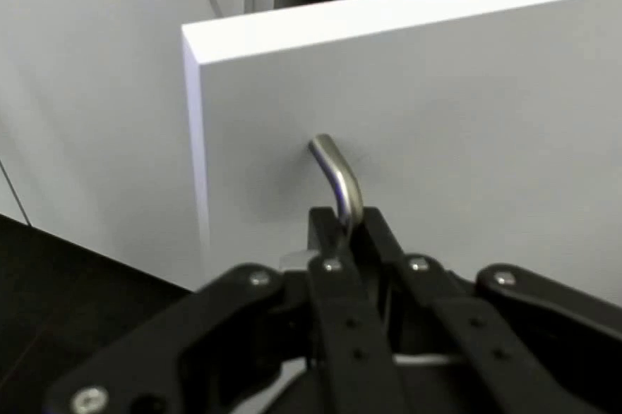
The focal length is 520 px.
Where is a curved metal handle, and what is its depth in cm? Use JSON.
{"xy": [335, 170], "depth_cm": 14.5}
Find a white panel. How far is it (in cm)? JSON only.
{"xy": [428, 127], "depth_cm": 16.0}
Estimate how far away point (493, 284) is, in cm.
11.8
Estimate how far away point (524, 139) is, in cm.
17.7
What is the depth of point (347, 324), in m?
0.096
